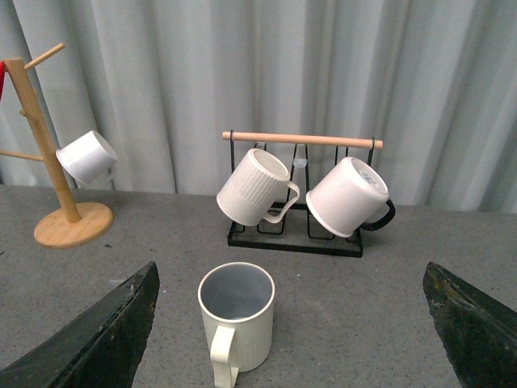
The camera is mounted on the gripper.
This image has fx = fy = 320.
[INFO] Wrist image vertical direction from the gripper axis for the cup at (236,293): down
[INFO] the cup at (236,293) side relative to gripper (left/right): left
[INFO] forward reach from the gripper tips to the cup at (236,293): 212mm
